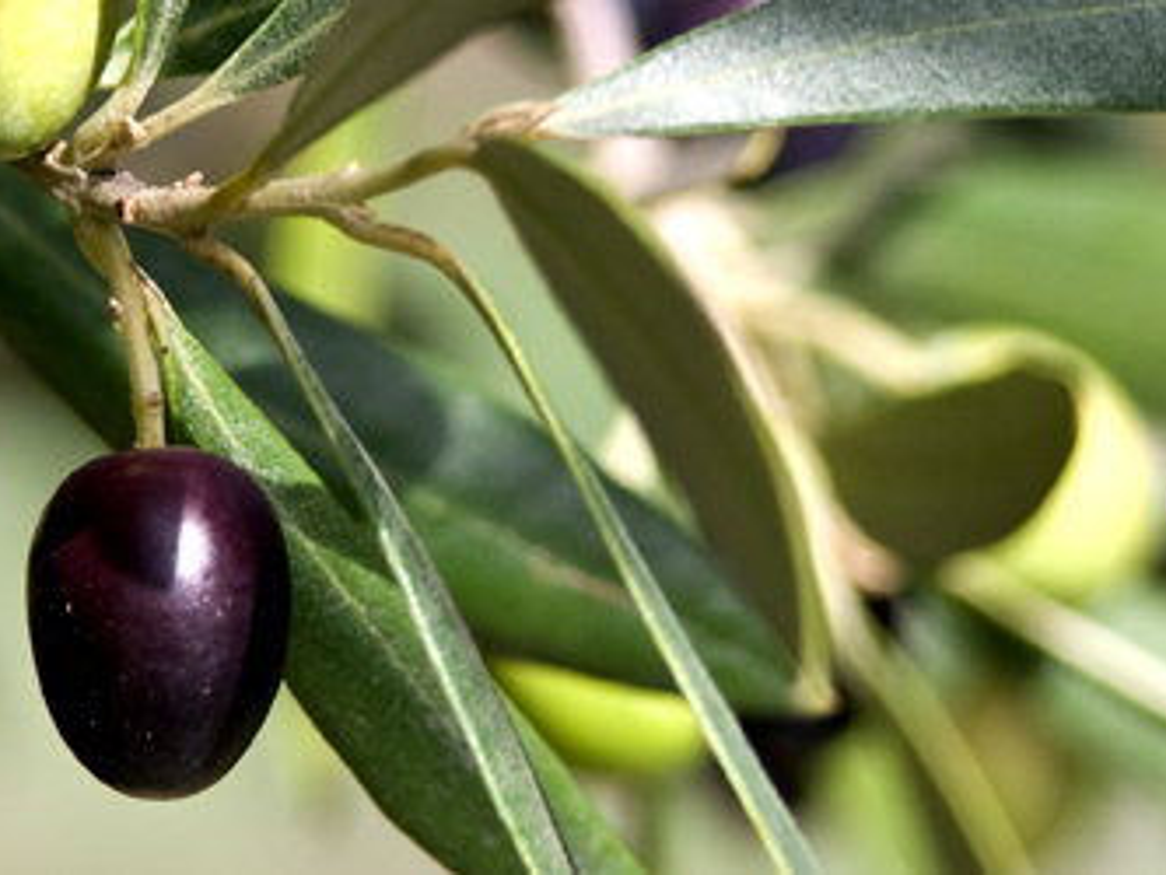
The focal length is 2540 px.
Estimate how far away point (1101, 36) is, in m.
0.13
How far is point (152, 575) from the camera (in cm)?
12.4
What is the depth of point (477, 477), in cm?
17.6
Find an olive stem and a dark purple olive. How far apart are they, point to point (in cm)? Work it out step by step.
Olive stem: pixel (127, 323), depth ≈ 13.1 cm
Dark purple olive: pixel (159, 617), depth ≈ 12.4 cm
Difference across the image ≈ 1.5 cm
Depth difference = 13.1 − 12.4 = 0.7 cm
Straight-line distance = √(difference across the image² + depth difference²) = √(1.5² + 0.7²) = 1.7 cm
